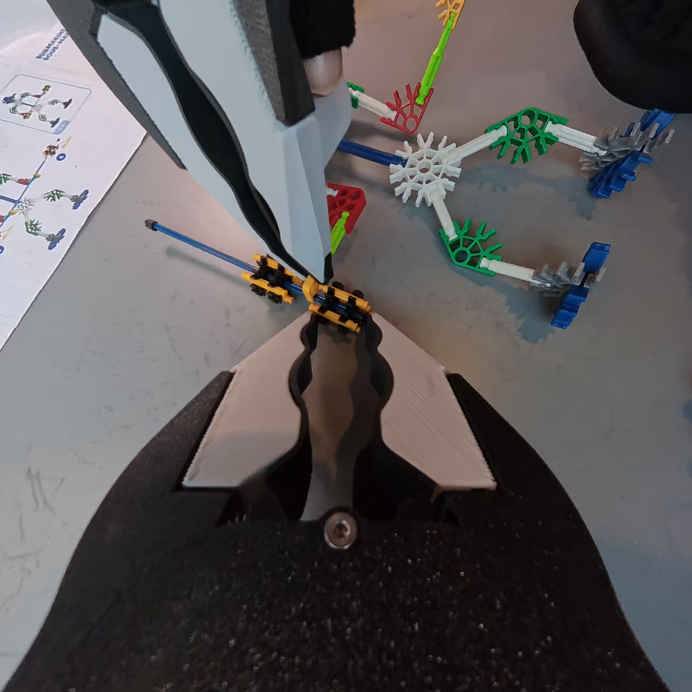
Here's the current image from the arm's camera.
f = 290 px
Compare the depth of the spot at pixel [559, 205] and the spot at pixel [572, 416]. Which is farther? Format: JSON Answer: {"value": "spot at pixel [559, 205]"}
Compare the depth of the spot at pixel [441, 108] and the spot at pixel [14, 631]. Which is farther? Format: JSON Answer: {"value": "spot at pixel [441, 108]"}
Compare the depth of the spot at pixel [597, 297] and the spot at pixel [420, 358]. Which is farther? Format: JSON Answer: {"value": "spot at pixel [597, 297]"}
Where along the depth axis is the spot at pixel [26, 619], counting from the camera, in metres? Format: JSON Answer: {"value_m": 0.129}
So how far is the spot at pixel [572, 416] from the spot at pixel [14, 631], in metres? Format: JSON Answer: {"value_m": 0.268}
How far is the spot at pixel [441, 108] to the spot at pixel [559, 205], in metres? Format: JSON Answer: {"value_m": 0.100}
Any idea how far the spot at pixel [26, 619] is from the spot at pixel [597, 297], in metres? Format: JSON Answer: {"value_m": 0.309}
